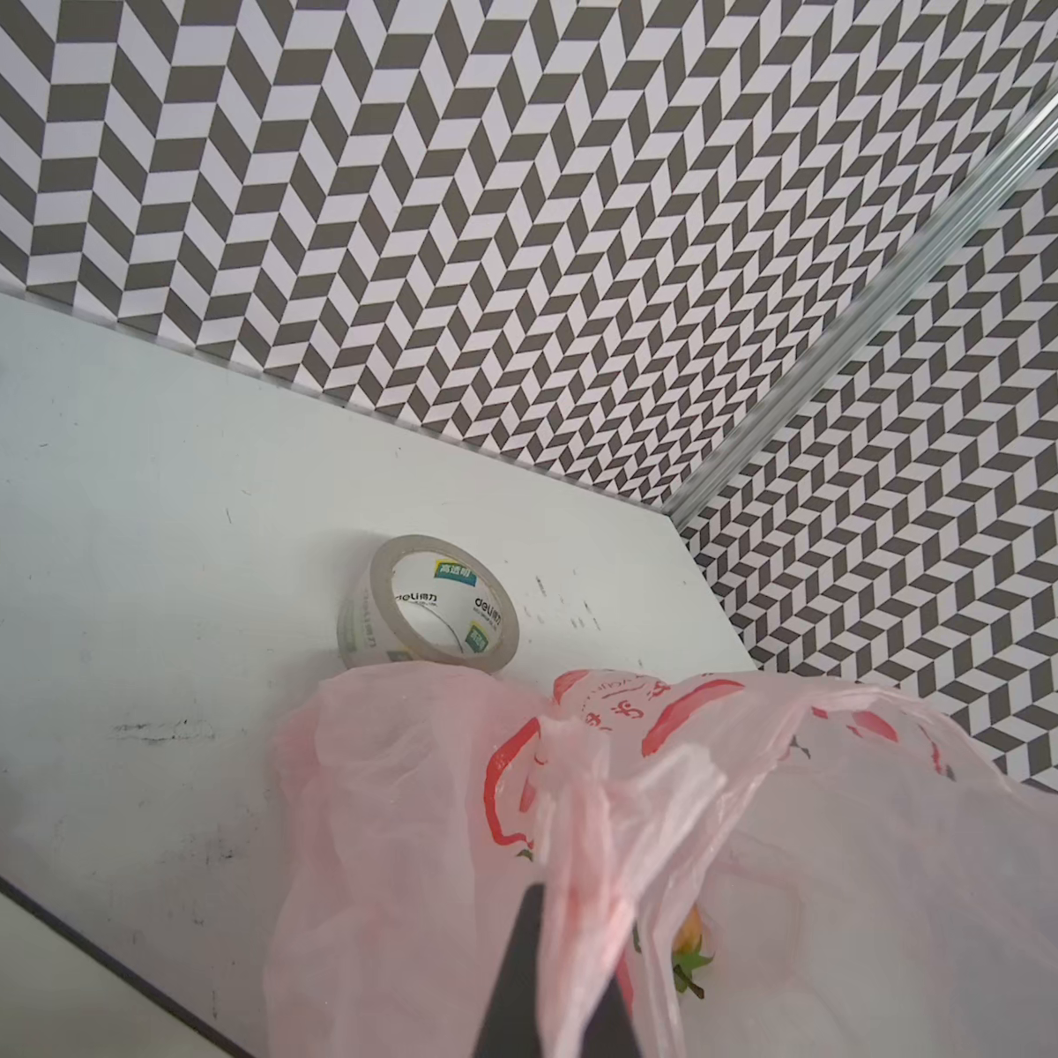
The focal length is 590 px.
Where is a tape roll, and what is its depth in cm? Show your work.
Location: (425, 607)
Endpoints: (347, 599), (511, 606)
Apparent size = sqrt((511 - 347)^2 + (606 - 599)^2) = 164 px
Actual size ≈ 10.7 cm
Depth = focal length * actual size / apparent size = 590 * 10.7 / 164 = 38.5 cm
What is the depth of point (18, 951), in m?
0.19
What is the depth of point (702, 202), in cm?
51.6
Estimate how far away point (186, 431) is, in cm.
38.0
